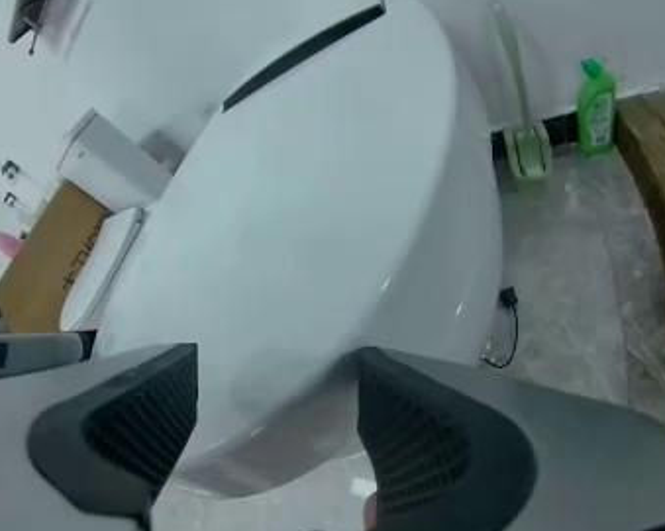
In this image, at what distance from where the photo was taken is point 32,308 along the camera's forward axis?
724 millimetres

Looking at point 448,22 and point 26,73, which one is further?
point 26,73

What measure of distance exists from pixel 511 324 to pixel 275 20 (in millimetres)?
763

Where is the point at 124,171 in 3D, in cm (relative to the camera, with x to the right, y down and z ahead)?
(-60.1, -25.7, 69.9)

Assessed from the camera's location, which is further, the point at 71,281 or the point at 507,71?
the point at 71,281

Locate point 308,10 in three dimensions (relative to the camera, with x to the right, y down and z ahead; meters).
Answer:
(-0.029, -0.491, 0.446)

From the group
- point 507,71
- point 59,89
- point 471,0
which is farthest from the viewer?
point 59,89

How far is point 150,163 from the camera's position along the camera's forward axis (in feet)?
2.502

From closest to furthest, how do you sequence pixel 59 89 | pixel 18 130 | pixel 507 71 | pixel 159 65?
pixel 507 71
pixel 159 65
pixel 59 89
pixel 18 130

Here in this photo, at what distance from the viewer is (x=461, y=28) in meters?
0.435

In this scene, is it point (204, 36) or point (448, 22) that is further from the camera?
point (204, 36)

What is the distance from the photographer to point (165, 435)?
0.072m

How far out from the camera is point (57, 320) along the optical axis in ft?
2.622

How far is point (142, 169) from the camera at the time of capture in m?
0.741

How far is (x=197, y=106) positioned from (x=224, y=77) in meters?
0.161

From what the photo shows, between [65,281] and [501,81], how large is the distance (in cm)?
142.3

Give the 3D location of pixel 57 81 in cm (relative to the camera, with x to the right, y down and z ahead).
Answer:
(-96.5, -62.1, 64.3)

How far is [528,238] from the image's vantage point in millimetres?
590

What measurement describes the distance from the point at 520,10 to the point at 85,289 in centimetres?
127.5

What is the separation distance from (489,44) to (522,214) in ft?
1.192

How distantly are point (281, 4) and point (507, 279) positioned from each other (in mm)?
716

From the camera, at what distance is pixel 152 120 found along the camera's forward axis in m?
0.788

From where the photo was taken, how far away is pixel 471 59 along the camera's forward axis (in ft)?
1.604
